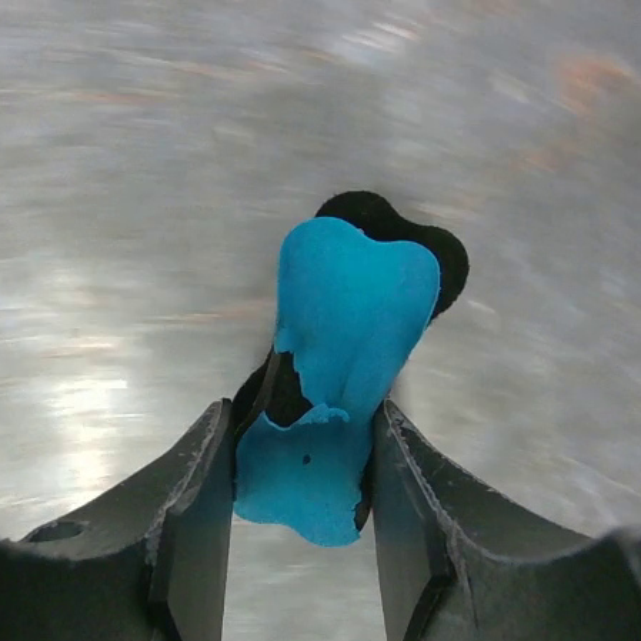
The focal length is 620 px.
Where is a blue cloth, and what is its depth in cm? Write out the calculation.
Location: (357, 284)
Opposite edges: (281, 522), (369, 239)
Span in pixels = sqrt((369 - 281)^2 + (522 - 239)^2) = 296 px
Actual span ≈ 6.5 cm
Depth = focal length * actual span / span in pixels = 620 * 6.5 / 296 = 13.6 cm
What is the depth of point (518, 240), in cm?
16.5
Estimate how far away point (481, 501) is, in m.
0.086
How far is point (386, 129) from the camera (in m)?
0.161
